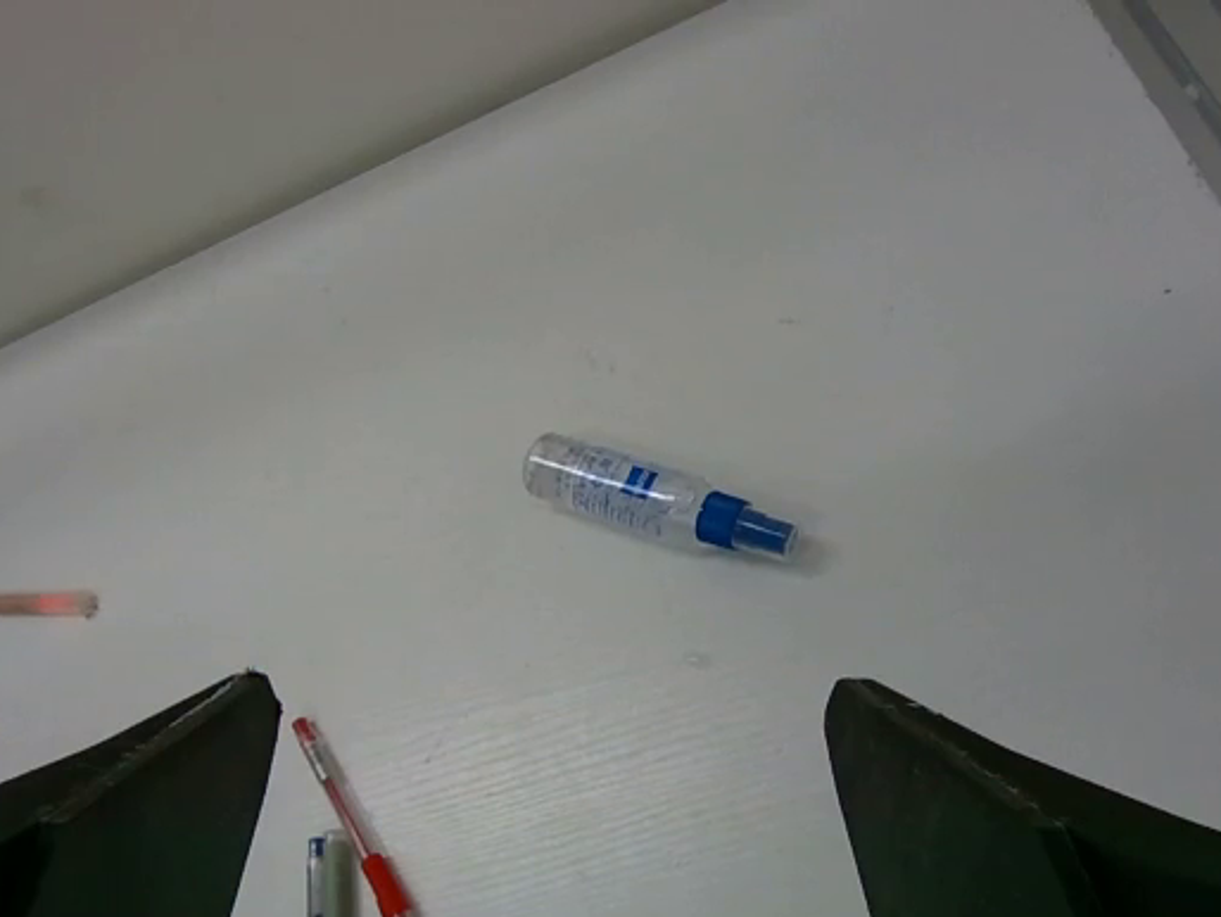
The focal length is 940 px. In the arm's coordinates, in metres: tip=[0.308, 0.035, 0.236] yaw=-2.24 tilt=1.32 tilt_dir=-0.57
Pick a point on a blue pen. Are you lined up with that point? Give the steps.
Blue pen: at (312, 913)
Spot straight below the gripper: (803, 877)
Offset right in the image ≈ -0.215 m
Offset up in the image ≈ -0.006 m
Image right, in the arm's axes = (cos(yaw), sin(yaw)) = (cos(-2.24), sin(-2.24)) = (-0.620, -0.784)
Image up, in the arm's axes = (-sin(yaw), cos(yaw)) = (0.784, -0.620)
Move = offset right · image right + offset up · image up = -0.215 · (-0.620, -0.784) + (-0.006) · (0.784, -0.620) = (0.129, 0.172) m
Target = tip + move = (0.308, 0.035) + (0.129, 0.172) = (0.437, 0.207) m
Length of the move = √(0.129² + 0.172²) = 0.215 m
Lined up (within 0.02 m)? 0.215 ≥ 0.02, so no
